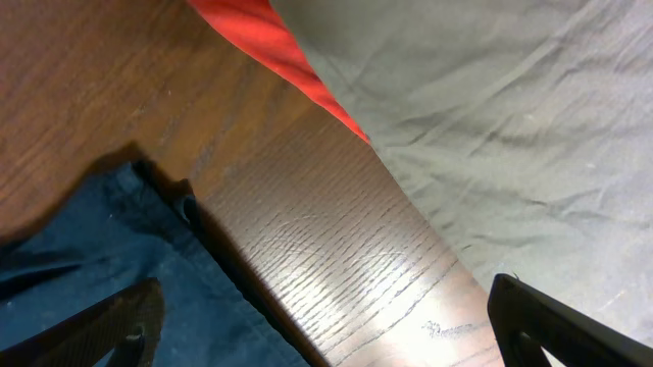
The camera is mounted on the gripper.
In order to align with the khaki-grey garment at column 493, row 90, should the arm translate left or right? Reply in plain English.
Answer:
That's right.
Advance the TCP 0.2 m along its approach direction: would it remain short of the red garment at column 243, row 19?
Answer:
No.
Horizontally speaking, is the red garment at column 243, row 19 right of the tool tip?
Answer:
No.
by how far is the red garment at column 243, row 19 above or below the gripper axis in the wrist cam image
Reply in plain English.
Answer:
Roughly 0.077 m up.
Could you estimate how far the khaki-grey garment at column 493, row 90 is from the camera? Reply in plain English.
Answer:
That's 0.193 m.
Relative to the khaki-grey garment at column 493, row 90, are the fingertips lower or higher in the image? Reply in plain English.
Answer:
In the image, the fingertips appear lower than the khaki-grey garment at column 493, row 90.
